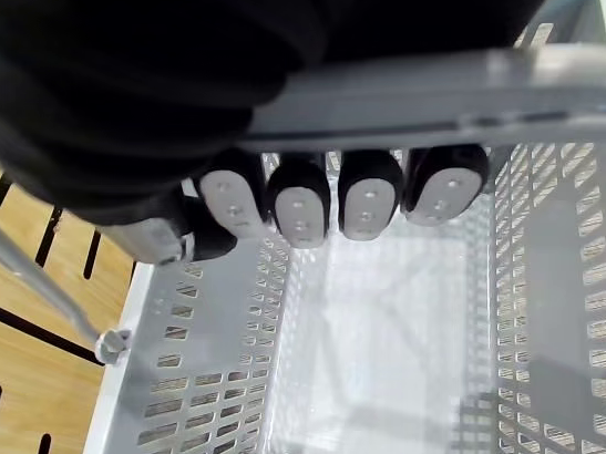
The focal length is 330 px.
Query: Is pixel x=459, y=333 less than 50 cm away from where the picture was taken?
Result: Yes.
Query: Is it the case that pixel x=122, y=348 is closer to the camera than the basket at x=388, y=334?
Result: Yes.
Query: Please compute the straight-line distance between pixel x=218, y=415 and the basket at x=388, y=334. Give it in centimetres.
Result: 17.6
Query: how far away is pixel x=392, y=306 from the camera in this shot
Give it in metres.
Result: 0.340
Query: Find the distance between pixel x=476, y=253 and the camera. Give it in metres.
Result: 0.337
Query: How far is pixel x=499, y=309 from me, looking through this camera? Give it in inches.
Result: 11.9
